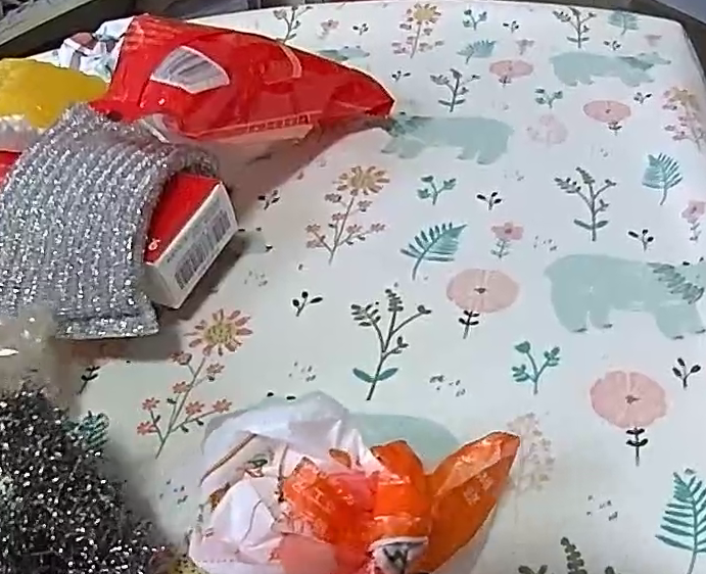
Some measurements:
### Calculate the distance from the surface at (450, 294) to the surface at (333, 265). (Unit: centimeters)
4.4 centimeters

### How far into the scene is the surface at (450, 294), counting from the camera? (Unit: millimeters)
210 millimeters

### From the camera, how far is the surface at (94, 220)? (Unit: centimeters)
20.2 centimeters

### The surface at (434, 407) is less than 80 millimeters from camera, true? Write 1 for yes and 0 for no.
0

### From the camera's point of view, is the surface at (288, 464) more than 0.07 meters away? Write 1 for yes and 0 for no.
1

